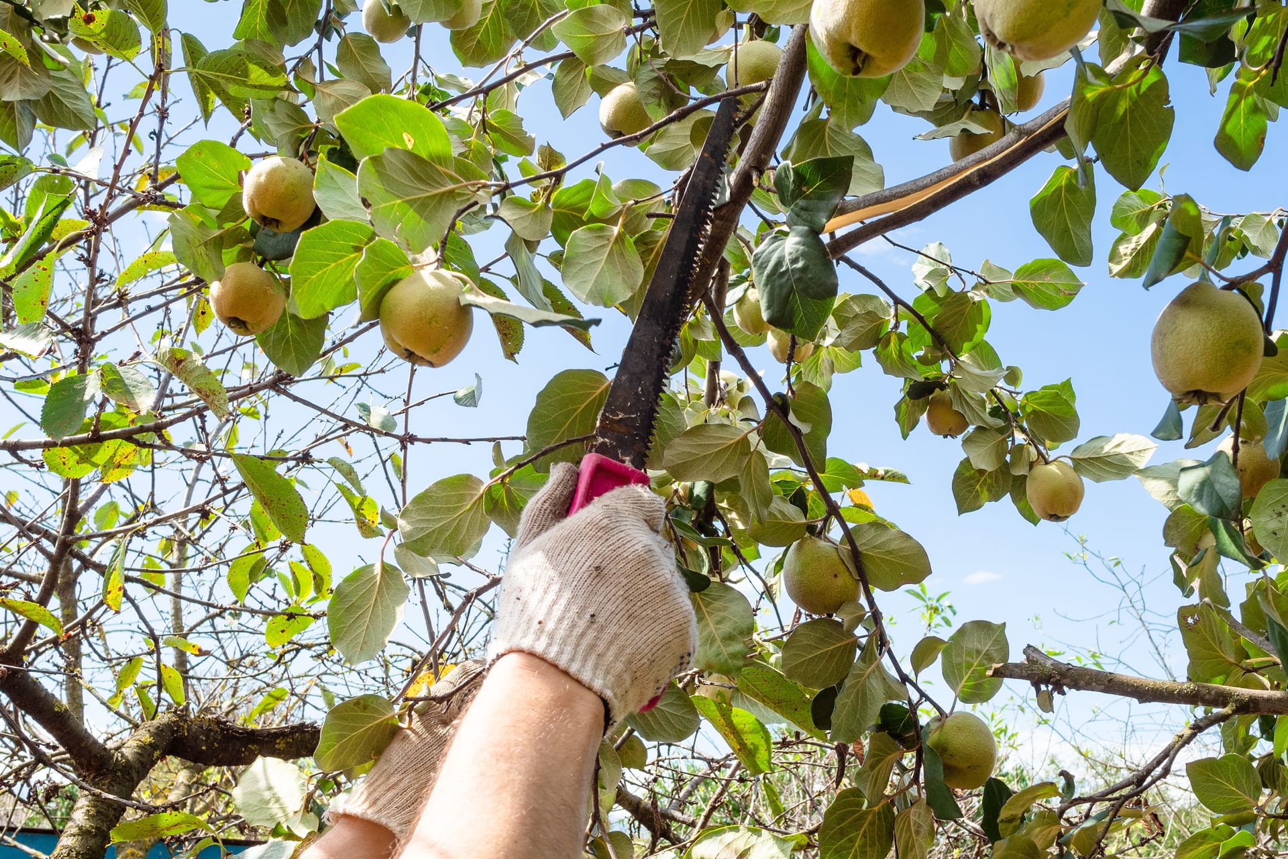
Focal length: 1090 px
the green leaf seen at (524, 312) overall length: 7cm
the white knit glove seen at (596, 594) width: 13cm
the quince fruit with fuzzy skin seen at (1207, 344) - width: 8cm
